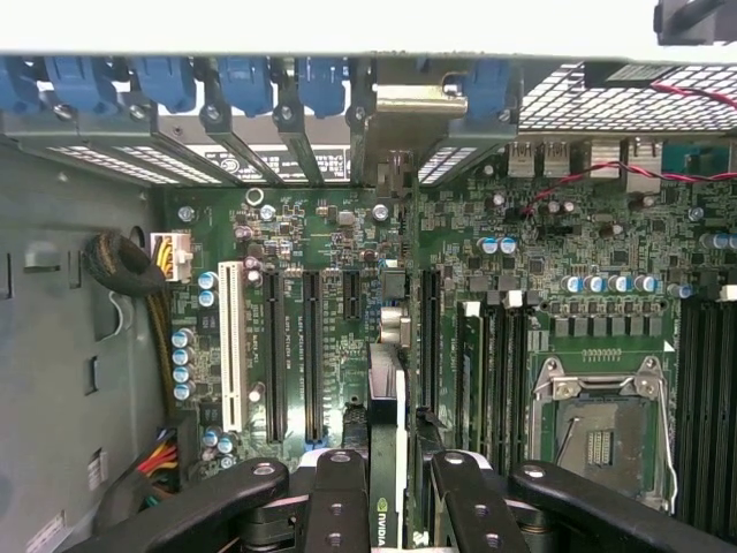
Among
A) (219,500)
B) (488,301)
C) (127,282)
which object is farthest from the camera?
(488,301)

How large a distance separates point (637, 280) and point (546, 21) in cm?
19.8

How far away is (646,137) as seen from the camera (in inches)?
8.12

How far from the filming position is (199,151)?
0.154m

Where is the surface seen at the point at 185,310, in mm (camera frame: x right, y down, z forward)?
(-94, 15, 235)

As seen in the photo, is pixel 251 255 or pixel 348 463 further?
pixel 251 255

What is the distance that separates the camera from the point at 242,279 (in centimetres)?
23.2

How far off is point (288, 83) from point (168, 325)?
6.24 inches

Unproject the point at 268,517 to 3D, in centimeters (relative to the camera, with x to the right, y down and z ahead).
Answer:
(-2.0, 4.7, 9.0)

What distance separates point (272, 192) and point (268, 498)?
0.171 meters

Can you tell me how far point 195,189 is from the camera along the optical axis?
232mm

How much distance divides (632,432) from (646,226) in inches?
4.47

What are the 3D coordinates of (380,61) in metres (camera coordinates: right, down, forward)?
(0.003, -0.055, 0.112)

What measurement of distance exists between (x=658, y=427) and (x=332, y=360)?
18.5 cm

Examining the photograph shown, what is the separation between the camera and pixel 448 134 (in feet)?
0.425

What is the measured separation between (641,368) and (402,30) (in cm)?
23.6

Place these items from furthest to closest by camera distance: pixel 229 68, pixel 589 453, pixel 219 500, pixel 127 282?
pixel 589 453 → pixel 127 282 → pixel 229 68 → pixel 219 500

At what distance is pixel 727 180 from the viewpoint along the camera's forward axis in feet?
0.795

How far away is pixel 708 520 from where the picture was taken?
25.2 cm

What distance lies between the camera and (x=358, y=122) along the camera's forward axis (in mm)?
127

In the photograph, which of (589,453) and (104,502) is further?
(589,453)

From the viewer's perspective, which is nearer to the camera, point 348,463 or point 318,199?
point 348,463

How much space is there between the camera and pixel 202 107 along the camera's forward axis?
12.3 cm
